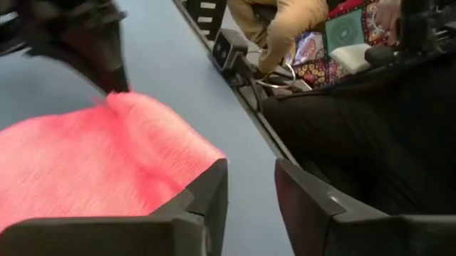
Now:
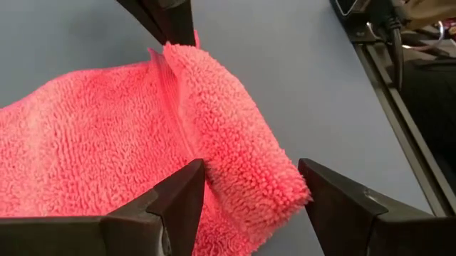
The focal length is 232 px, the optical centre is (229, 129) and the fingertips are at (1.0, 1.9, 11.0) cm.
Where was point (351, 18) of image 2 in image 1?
[225, 71]
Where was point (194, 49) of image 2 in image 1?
[136, 94]
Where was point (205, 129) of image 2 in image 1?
[159, 142]
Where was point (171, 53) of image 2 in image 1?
[117, 99]
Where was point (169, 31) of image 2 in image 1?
[113, 85]
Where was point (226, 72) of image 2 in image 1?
[164, 106]
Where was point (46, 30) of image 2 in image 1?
out of view
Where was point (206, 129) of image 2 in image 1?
[160, 142]
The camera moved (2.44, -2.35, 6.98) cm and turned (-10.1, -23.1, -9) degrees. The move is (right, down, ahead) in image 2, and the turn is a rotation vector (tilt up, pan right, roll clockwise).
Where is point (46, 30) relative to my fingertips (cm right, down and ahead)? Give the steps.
Match in image 1: out of view, so can't triangulate
Estimated depth ≈ 21.3 cm
Right of the camera ≈ -17.1 cm
Down from the camera ≈ -9.3 cm
Offset = (right, down, depth) − fingertips = (-17.1, -9.3, 21.3) − (1.0, 1.9, 11.0) = (-18.1, -11.2, 10.3) cm
Would the fingertips close on that exact spot? no
